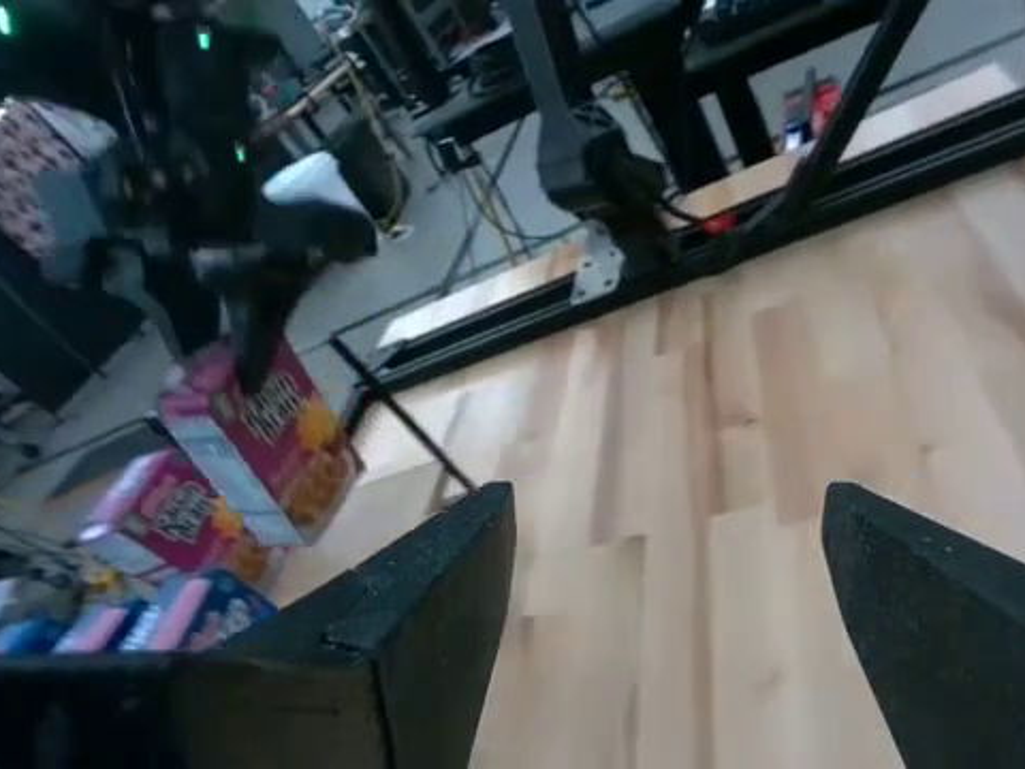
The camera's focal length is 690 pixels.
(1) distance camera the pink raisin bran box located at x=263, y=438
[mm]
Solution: ~403 mm.
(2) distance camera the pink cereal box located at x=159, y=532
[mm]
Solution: ~476 mm.
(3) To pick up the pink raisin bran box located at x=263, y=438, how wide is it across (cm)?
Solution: ~7.9 cm.
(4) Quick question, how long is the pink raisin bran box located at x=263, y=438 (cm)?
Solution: ~12.6 cm.
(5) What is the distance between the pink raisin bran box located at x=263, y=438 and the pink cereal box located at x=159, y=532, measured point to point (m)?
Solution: ~0.149 m.
